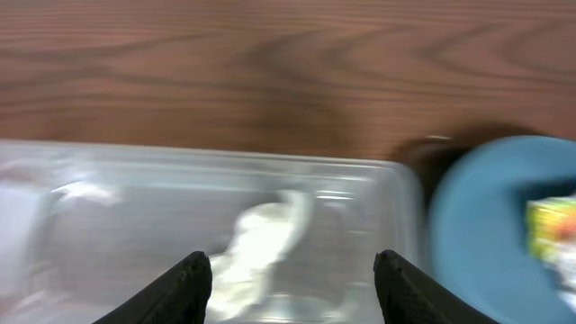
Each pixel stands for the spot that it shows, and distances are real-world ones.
Input: Give an estimate of the distance between the spot at pixel column 347, row 198 and the spot at pixel column 321, row 275.
Output: 7.6 centimeters
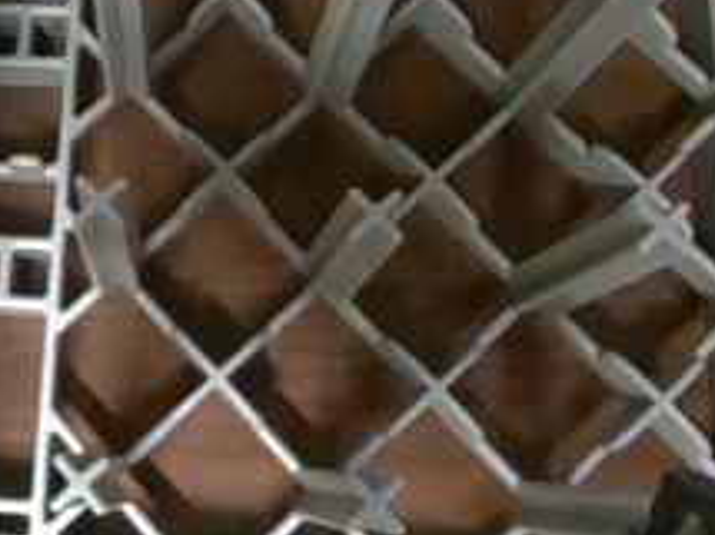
Input: Give an estimate of the distance between the spot at pixel column 593, row 443 and the spot at pixel column 513, row 350.
Output: 2.9 centimeters
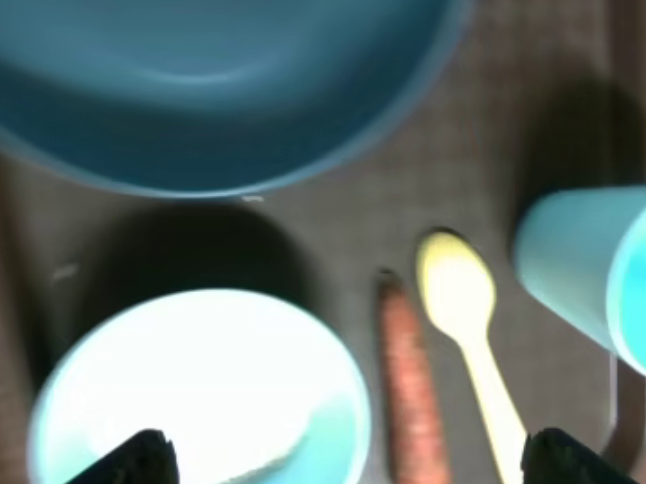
Input: Give an estimate of the distance between the spot at pixel column 546, row 220 and the spot at pixel column 515, row 83.
Output: 6.6 centimeters
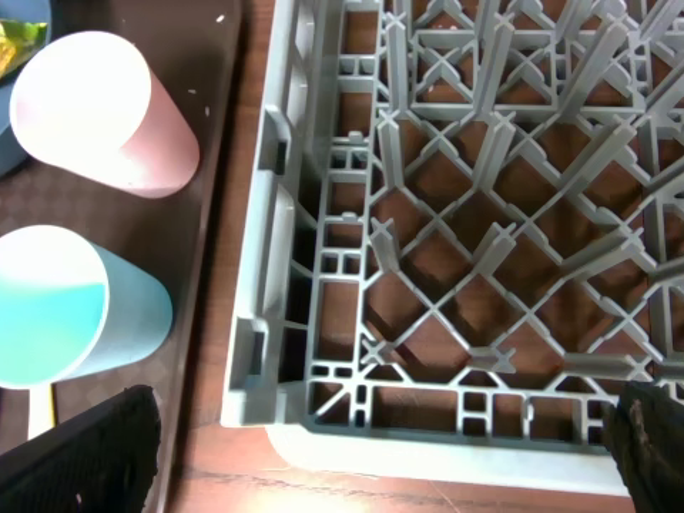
Input: Give an estimate of the distance between the spot at pixel column 398, row 344 and the spot at pixel column 385, row 418.
Output: 4.4 centimeters
